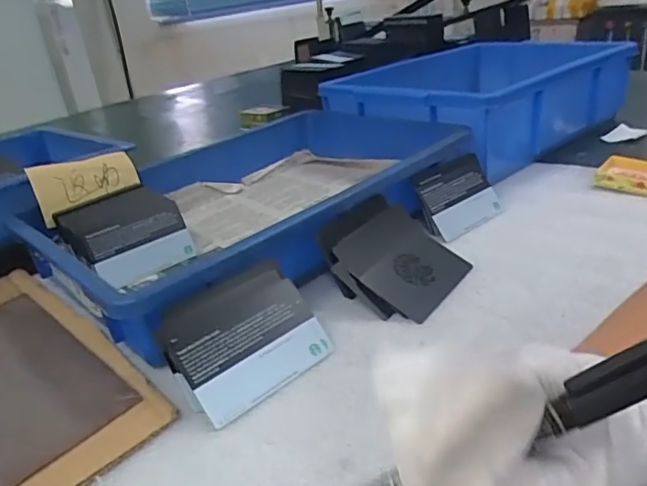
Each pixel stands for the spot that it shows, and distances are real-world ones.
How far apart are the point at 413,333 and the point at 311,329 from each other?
68 mm

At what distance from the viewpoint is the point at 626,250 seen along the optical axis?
0.412 meters

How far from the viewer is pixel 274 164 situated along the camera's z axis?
2.076 feet

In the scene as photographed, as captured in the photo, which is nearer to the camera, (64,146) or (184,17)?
(64,146)

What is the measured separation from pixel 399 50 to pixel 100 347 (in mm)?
702

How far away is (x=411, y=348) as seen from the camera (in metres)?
0.342

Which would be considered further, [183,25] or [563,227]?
[183,25]

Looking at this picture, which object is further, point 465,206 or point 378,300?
point 465,206

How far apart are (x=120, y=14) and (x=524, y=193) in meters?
1.670

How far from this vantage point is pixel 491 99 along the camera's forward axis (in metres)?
0.492

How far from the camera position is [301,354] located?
0.335 m

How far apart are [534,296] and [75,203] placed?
1.277 feet

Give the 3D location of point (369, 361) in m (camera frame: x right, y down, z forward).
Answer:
(0.029, 0.074, 0.336)

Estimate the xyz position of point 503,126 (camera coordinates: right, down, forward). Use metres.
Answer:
(0.179, -0.116, 0.534)

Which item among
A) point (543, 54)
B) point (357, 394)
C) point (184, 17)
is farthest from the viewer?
point (184, 17)

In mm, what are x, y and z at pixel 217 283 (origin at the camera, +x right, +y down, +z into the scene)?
(-67, 26, 341)

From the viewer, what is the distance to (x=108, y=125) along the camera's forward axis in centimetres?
108.3

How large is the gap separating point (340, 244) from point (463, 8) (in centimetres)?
164.1

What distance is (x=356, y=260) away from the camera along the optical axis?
0.389m

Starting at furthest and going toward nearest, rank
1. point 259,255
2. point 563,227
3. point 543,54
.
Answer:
point 543,54
point 563,227
point 259,255

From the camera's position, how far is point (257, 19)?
199.8 cm

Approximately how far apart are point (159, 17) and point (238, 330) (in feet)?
5.576

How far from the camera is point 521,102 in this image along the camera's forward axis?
0.531 metres
